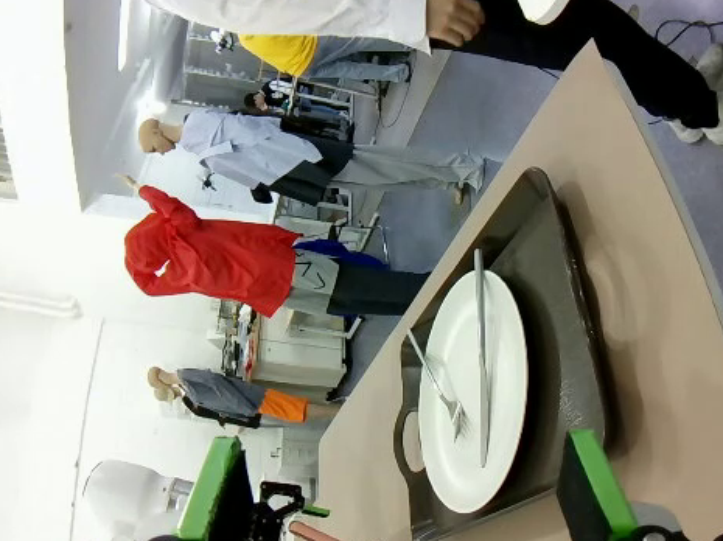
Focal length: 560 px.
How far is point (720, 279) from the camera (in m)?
1.309
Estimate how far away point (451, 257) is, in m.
0.736
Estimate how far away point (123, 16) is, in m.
3.314
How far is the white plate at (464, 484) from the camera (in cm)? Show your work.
Actual size ≈ 25.2 cm
Edge pixels: (472, 274), (472, 510)
Apparent size = 510 - 274 = 236 px
Depth = focal length × actual size / apparent size = 560 × 25.2 / 236 = 59.8 cm
